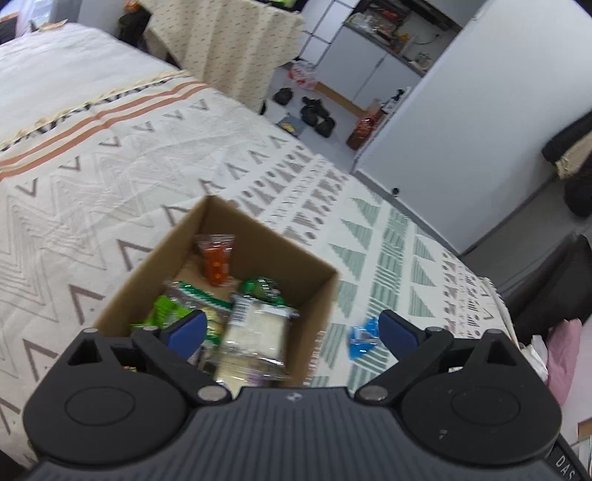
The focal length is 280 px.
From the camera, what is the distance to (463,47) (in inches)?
36.24

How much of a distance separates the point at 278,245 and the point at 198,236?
84mm

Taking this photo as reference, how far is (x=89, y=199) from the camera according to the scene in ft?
0.91

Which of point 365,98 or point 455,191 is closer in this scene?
point 455,191

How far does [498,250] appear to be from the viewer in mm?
1264

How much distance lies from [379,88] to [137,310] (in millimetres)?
2605

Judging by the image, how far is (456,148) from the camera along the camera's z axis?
4.110 ft

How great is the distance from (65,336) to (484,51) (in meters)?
1.74

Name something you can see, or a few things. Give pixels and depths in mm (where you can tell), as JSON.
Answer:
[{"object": "open brown corrugated cardboard box", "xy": [159, 259], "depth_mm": 204}, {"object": "clear glossy plastic snack packet", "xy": [255, 333]}]

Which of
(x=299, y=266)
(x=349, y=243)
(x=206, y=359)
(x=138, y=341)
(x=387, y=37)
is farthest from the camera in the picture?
(x=387, y=37)

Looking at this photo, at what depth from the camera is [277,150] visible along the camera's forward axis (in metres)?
0.55

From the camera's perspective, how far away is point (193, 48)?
1.885 ft

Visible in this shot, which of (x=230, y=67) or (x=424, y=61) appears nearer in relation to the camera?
(x=230, y=67)

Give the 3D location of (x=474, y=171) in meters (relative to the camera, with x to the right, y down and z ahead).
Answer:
(1.024, -0.424, 1.264)

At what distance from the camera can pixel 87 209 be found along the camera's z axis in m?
0.27

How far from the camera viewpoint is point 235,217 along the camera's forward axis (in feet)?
0.84

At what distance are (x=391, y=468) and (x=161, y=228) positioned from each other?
13.07 inches

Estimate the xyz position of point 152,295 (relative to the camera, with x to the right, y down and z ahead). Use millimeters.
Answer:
(-127, 44, 223)
